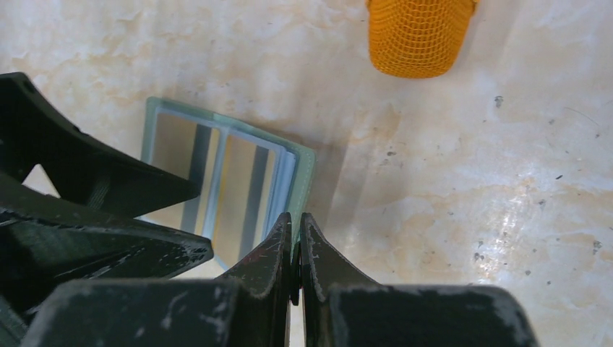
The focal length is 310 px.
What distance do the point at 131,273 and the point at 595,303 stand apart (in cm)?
22.9

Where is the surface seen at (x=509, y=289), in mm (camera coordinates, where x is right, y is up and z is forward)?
(109, -61, 166)

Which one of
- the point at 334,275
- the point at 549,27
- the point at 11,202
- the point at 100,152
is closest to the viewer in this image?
the point at 334,275

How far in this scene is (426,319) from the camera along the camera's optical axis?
3.1cm

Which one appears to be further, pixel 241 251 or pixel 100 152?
pixel 241 251

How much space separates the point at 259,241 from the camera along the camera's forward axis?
211mm

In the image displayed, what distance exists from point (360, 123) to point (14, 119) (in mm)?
190

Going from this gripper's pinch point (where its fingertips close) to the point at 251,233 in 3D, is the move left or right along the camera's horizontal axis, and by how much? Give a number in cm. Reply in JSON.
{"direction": "left", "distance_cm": 3.4}

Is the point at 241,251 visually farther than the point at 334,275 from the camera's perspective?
Yes

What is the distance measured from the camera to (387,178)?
0.18 meters

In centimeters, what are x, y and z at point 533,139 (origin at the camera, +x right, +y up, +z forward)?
(11.4, 1.8, 15.5)

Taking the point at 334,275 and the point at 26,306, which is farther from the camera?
the point at 26,306

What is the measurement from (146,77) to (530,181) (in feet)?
0.88

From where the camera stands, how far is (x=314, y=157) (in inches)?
7.82

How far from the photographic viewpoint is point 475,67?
0.527 ft

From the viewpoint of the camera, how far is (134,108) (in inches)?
9.95

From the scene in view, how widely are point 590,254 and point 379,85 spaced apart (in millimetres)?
136

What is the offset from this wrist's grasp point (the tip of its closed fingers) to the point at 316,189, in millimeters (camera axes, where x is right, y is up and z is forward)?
(11, 11, 52)

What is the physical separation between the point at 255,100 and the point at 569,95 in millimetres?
173

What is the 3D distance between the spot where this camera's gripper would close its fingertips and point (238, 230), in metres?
0.08

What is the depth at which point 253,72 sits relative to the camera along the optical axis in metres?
0.21

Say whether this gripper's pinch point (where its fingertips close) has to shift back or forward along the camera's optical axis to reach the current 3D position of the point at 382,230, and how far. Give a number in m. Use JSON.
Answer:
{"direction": "forward", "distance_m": 0.040}

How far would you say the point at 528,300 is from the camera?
16.4 cm

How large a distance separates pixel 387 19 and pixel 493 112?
0.246ft

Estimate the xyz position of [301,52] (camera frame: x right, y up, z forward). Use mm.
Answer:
(-4, 77, 195)

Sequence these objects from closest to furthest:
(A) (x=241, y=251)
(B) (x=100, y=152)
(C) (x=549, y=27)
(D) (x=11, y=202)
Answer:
1. (D) (x=11, y=202)
2. (C) (x=549, y=27)
3. (B) (x=100, y=152)
4. (A) (x=241, y=251)

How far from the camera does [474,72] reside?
6.34 inches
